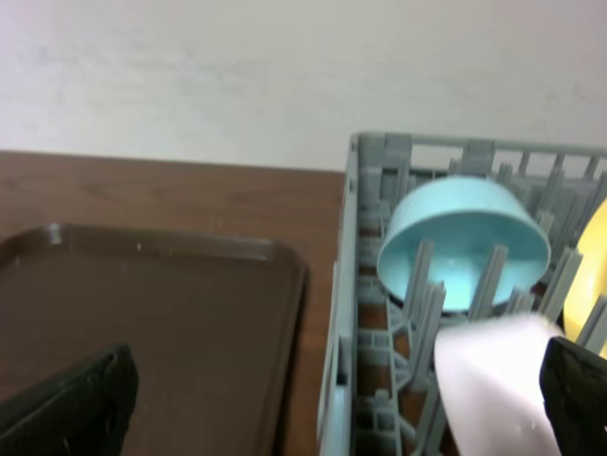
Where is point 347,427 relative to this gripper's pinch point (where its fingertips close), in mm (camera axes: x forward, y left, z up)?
(62, -11, -42)

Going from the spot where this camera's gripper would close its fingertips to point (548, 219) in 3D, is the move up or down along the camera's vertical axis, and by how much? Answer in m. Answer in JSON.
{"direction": "up", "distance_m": 0.041}

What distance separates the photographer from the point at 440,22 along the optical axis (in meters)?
0.496

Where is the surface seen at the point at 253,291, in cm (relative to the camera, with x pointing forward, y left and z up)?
(37.2, 4.4, -5.7)

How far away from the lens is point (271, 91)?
56.2 centimetres

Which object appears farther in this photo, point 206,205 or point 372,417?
point 206,205

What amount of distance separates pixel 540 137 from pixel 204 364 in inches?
20.53

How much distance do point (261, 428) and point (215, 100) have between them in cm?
45.0

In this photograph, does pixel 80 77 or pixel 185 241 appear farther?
pixel 80 77

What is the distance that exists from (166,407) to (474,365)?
7.83 inches

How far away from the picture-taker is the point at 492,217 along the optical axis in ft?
0.864

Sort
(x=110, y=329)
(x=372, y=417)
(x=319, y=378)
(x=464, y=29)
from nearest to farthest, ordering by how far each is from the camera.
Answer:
1. (x=372, y=417)
2. (x=319, y=378)
3. (x=110, y=329)
4. (x=464, y=29)

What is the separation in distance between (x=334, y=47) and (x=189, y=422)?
1.495 ft

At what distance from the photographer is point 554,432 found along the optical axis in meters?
0.087

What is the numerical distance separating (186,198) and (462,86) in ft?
1.271

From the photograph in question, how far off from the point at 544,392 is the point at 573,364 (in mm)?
15

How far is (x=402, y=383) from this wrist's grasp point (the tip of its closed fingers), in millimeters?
199

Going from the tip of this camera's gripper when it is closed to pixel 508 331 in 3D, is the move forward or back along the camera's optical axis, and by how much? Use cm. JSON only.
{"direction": "forward", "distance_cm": 9.1}

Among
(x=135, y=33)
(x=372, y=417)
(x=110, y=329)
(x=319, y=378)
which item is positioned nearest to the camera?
(x=372, y=417)

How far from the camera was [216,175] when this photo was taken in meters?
0.591

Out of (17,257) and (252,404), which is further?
(17,257)

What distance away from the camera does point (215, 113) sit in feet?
1.924

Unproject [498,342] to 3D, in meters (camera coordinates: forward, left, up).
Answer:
(0.181, -0.089, -0.052)

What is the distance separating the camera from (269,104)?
57.1 centimetres

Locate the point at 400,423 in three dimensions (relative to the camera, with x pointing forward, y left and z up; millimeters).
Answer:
(246, -59, -119)

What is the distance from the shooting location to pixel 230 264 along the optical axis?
40.9 centimetres

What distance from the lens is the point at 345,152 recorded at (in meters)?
0.593
